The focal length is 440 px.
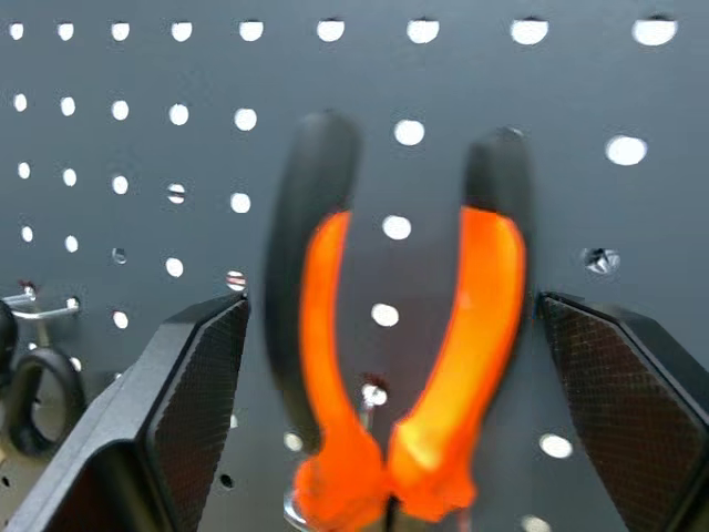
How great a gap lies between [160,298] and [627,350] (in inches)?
5.12

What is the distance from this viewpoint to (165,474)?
0.061 meters

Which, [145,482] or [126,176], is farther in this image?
[126,176]

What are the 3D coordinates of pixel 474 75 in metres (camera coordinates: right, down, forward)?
(0.030, -0.045, 0.103)

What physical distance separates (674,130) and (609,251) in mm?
28

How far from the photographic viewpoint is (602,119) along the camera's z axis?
0.313 feet

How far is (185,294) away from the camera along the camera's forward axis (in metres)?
0.140

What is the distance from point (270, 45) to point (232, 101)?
0.063ft

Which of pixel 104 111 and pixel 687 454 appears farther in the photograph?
pixel 104 111

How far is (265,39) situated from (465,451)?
117 mm

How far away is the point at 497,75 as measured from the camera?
0.332 ft

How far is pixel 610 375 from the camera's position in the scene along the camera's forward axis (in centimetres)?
7.5

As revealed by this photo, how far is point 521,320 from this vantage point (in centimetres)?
10.2

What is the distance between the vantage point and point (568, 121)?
9.7 centimetres

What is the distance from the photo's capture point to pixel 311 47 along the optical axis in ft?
0.384

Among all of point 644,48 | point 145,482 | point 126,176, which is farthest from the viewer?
point 126,176

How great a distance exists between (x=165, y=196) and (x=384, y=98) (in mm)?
75

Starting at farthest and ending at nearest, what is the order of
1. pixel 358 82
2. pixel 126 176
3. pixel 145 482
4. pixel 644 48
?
pixel 126 176
pixel 358 82
pixel 644 48
pixel 145 482

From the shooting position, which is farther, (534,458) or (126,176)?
(126,176)

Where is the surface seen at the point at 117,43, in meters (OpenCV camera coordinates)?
(-0.075, -0.072, 0.141)

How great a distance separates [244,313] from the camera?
0.091m

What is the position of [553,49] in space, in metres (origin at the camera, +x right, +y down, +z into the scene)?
(0.046, -0.048, 0.097)

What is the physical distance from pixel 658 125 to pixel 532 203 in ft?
0.097
